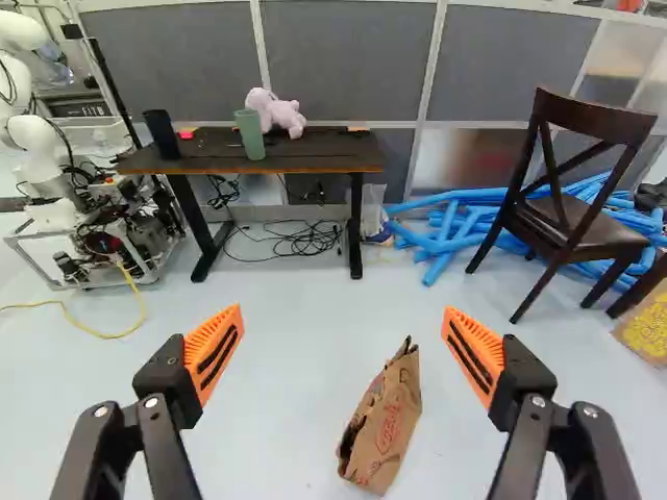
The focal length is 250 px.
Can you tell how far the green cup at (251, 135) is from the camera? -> 0.934 metres
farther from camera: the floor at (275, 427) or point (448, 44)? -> Point (448, 44)
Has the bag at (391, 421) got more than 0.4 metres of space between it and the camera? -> Yes
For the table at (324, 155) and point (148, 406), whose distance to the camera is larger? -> The table at (324, 155)
